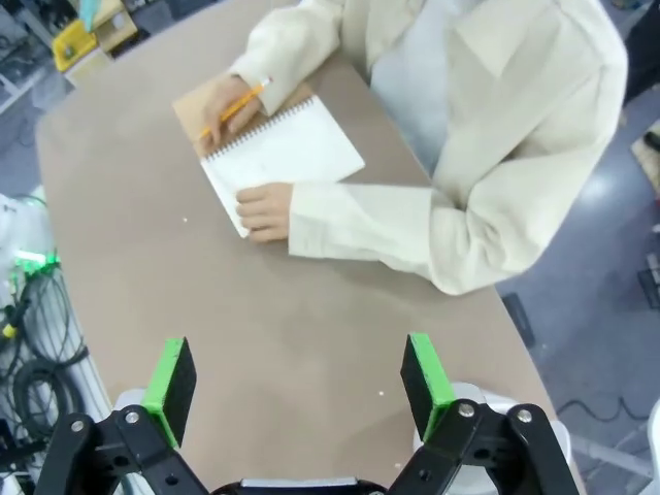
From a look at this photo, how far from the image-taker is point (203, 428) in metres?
0.476

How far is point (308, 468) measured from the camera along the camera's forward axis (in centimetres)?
46.2

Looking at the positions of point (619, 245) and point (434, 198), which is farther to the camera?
point (619, 245)

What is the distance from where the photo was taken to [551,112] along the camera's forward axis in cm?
31.2

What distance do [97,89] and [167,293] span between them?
1.467 feet

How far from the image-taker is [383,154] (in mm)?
538

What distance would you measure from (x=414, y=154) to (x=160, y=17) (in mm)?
2028

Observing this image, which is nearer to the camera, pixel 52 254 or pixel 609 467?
pixel 52 254

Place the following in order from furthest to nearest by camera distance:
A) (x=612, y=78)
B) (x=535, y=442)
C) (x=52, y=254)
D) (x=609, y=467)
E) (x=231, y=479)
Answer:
(x=609, y=467), (x=52, y=254), (x=231, y=479), (x=612, y=78), (x=535, y=442)

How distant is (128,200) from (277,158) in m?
0.254

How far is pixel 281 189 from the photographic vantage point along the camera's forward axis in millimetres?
468

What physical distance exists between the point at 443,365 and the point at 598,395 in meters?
1.360

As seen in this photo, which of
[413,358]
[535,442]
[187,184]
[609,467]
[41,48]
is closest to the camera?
[535,442]

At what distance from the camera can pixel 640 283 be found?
133.5 cm

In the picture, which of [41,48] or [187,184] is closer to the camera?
[187,184]

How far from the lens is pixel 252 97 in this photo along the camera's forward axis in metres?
0.501

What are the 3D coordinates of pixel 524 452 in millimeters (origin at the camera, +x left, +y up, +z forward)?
(-49, -50, 77)

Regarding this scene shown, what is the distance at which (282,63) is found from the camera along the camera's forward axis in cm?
49.8

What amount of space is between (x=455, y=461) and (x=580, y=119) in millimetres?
363

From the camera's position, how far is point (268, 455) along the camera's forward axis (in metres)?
0.468

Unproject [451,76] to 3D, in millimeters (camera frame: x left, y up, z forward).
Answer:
(-146, 218, 405)

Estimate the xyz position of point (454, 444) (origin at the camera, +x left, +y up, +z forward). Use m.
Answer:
(-0.030, -0.047, 0.081)

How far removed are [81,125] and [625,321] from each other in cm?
203.5
